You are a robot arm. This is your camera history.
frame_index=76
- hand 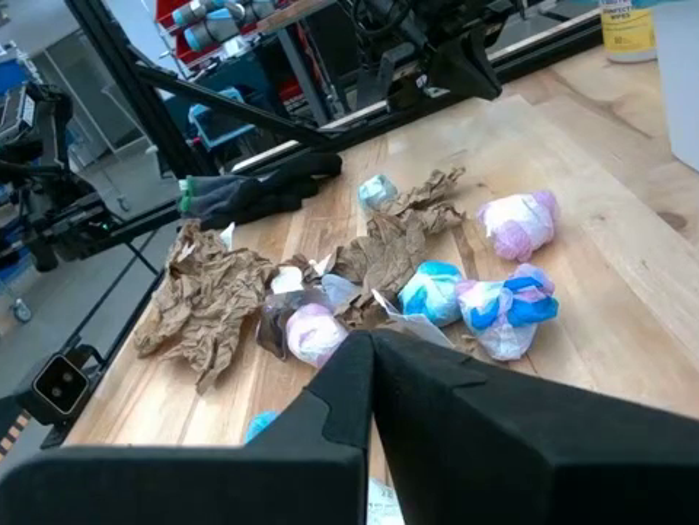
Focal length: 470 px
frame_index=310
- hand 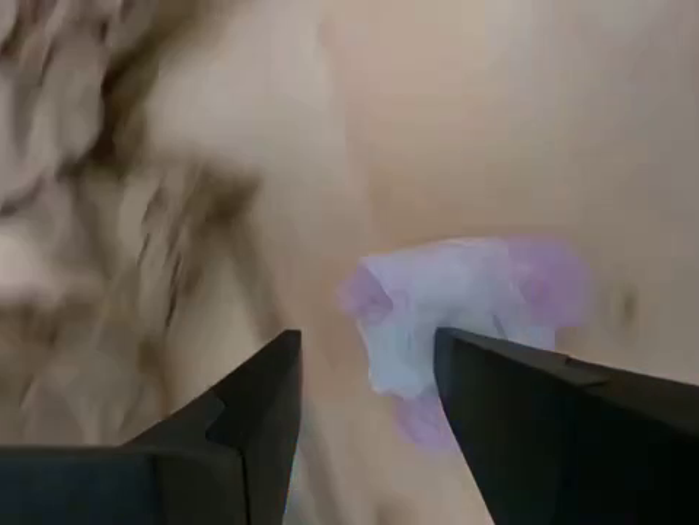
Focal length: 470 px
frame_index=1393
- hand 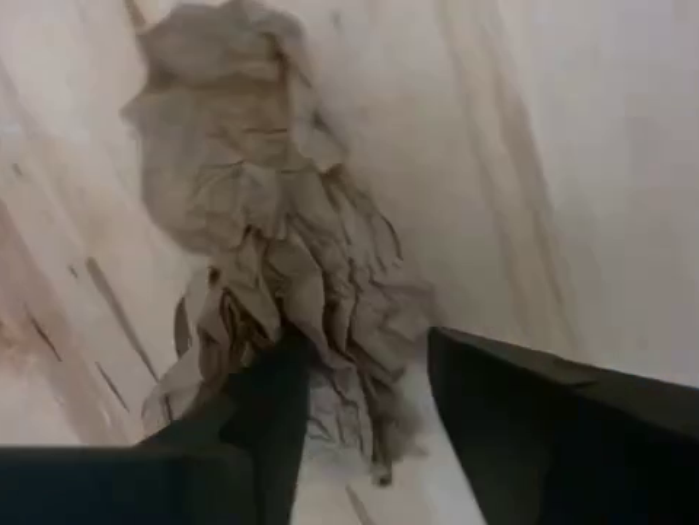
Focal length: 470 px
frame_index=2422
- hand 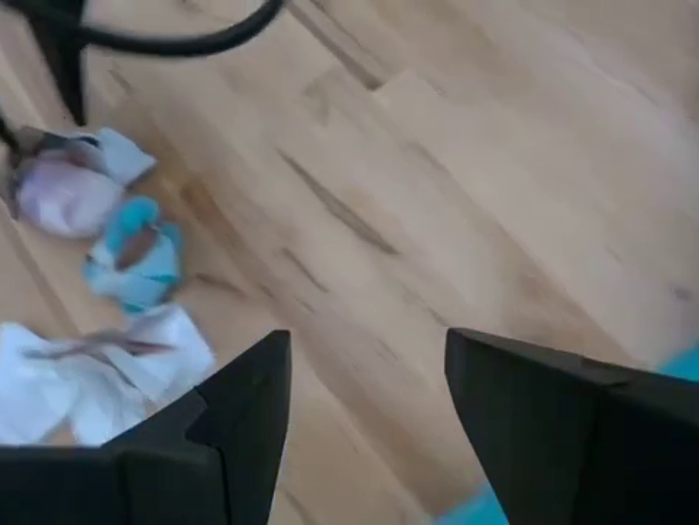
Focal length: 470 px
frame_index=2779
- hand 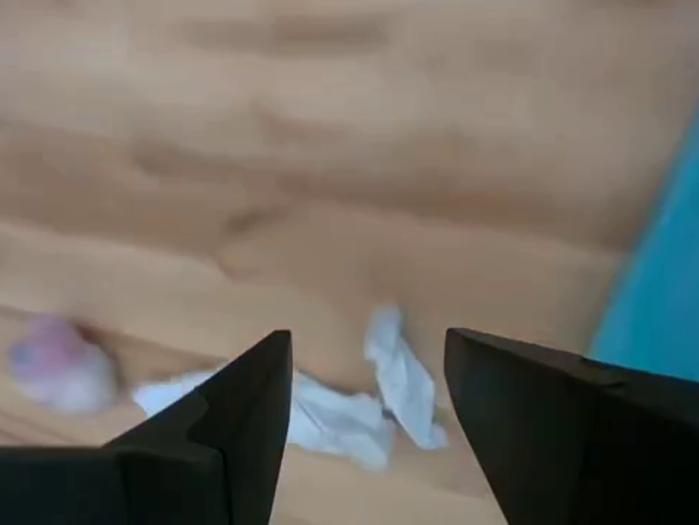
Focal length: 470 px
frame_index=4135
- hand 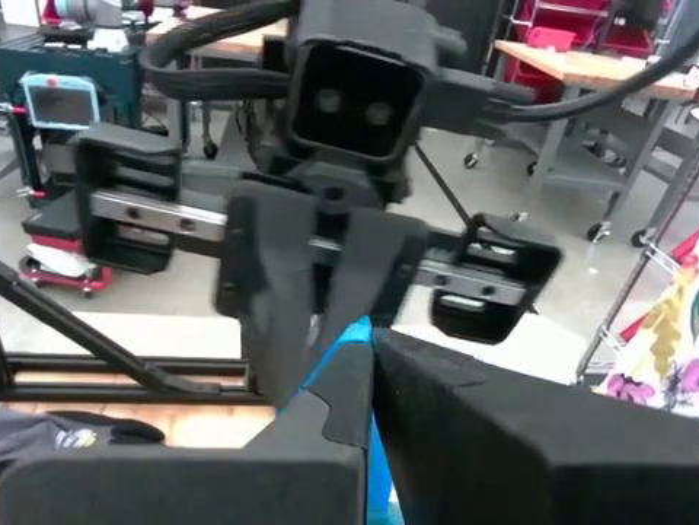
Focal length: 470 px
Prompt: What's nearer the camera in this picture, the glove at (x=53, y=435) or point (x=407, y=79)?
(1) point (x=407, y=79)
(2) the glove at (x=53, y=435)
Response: (1) point (x=407, y=79)

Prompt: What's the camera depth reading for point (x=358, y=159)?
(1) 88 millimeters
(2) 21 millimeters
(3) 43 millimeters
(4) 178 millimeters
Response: (4) 178 millimeters

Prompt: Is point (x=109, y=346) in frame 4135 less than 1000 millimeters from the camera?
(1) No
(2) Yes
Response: (2) Yes

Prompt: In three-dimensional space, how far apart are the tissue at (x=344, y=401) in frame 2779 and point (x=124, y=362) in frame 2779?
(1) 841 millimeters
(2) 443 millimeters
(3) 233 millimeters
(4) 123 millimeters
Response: (4) 123 millimeters

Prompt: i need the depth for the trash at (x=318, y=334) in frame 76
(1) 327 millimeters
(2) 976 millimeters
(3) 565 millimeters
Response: (1) 327 millimeters

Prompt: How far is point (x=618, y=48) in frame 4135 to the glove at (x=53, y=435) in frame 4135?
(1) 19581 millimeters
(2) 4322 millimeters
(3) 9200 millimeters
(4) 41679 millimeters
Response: (2) 4322 millimeters

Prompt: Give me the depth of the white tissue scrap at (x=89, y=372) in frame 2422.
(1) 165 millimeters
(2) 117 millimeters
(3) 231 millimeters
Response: (3) 231 millimeters

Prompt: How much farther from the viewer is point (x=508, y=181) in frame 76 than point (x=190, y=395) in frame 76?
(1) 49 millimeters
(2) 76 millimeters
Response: (2) 76 millimeters

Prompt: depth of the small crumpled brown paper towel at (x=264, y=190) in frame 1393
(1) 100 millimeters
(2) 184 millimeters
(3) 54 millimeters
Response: (1) 100 millimeters

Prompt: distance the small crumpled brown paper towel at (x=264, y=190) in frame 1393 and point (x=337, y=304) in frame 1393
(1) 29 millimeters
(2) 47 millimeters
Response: (1) 29 millimeters

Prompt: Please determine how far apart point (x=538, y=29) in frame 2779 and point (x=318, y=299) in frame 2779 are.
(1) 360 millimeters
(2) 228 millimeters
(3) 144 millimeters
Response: (3) 144 millimeters

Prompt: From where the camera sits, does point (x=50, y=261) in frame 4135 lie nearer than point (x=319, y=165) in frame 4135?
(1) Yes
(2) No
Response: (2) No

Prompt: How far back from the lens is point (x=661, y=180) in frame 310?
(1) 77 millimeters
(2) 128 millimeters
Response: (2) 128 millimeters

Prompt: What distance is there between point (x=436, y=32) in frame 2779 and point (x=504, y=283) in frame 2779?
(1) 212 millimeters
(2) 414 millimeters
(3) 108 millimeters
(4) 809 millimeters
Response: (3) 108 millimeters

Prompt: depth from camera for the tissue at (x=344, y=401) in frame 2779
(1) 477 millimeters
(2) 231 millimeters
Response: (2) 231 millimeters

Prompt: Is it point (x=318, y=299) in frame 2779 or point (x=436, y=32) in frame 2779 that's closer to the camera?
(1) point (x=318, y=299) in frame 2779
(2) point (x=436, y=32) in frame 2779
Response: (2) point (x=436, y=32) in frame 2779

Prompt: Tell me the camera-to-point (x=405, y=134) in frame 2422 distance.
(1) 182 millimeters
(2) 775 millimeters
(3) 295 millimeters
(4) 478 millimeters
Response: (3) 295 millimeters

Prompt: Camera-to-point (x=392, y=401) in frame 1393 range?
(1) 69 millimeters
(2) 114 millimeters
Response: (2) 114 millimeters

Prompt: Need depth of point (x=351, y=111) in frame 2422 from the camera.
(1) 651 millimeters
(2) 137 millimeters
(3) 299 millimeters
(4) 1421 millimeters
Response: (3) 299 millimeters

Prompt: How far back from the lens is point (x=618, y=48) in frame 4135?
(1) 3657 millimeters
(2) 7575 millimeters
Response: (1) 3657 millimeters

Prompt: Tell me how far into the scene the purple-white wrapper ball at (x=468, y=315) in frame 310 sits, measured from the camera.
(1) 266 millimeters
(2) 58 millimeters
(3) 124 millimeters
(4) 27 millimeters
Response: (3) 124 millimeters

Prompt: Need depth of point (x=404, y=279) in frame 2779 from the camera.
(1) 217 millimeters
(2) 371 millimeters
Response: (1) 217 millimeters

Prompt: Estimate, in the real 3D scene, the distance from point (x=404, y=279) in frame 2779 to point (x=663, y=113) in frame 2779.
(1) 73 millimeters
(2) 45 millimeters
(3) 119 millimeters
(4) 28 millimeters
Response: (3) 119 millimeters

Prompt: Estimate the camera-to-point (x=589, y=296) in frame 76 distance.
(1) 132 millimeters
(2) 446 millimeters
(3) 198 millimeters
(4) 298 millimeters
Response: (4) 298 millimeters

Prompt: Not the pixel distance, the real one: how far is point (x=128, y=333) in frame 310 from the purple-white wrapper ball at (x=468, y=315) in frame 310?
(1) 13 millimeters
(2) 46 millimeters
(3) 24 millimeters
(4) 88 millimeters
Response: (4) 88 millimeters

